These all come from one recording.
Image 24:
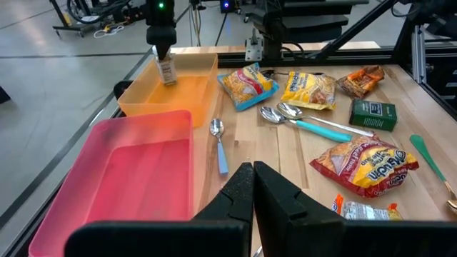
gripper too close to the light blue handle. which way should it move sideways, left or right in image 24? Left.
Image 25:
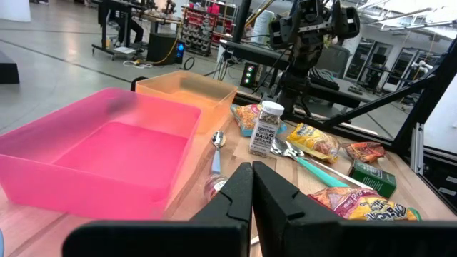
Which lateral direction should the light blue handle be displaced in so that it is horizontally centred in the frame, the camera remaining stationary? Left.
